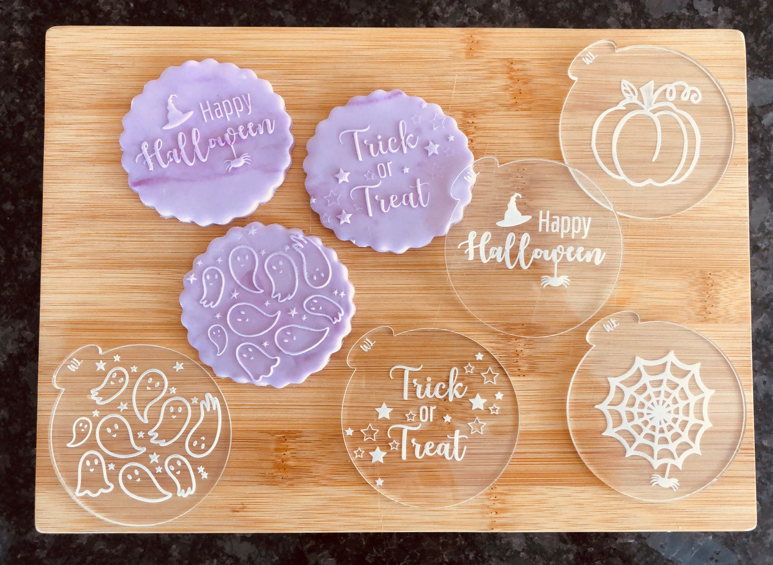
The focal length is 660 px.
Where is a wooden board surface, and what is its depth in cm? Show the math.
Location: (399, 293)
Endpoints: (47, 217), (745, 331)
Size in the image = √((745 − 47)² + (331 − 217)²) = 707 px
Actual size ≈ 28.0 cm
Depth = focal length × actual size / size in the image = 660 × 28.0 / 707 = 26.1 cm
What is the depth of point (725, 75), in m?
0.260
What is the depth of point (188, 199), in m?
0.257
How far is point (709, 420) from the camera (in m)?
0.255
